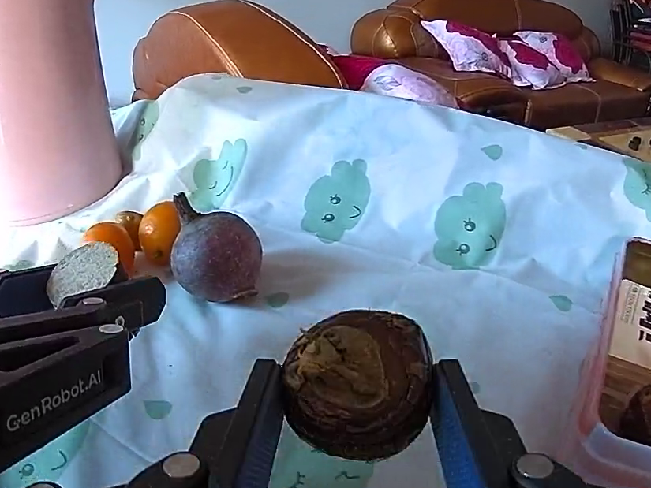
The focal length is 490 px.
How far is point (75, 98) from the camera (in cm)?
31.8
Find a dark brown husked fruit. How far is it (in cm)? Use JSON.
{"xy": [357, 389], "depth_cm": 10.5}
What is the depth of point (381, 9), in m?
2.562
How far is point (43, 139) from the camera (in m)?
0.308
